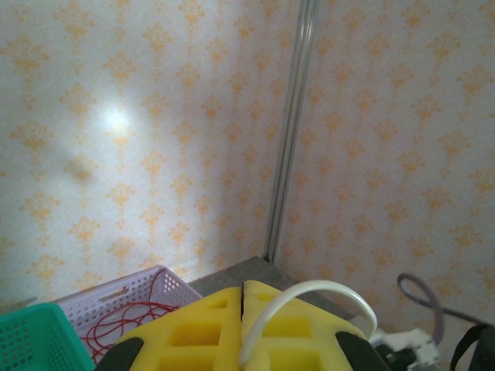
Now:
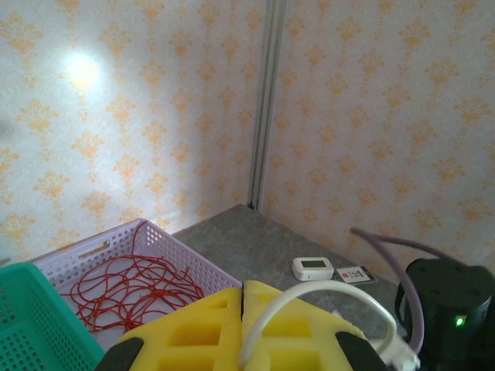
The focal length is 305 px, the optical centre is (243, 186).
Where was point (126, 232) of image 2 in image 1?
[145, 278]
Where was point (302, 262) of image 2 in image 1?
hidden
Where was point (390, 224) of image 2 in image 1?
[407, 287]
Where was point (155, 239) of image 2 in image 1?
[172, 287]
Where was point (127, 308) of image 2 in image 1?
hidden
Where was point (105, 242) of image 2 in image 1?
[124, 287]
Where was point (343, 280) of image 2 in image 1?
hidden
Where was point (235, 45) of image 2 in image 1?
[260, 109]
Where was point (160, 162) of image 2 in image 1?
[183, 212]
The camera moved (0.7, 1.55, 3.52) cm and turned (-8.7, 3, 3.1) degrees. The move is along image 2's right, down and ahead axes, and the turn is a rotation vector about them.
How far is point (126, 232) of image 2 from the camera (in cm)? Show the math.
Match in image 1: (145, 278)
Lens distortion: small
Without the rotation = (145, 278) rotated by (8.7, -3, -3.1) degrees = (135, 236)
Parallax in x = 135 - 126 = 9 px, too small to triangulate
Depth by eye ≈ 69.1 cm
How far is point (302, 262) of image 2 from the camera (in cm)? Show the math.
Match in image 1: hidden, so can't triangulate
Depth by eye ≈ 71.4 cm
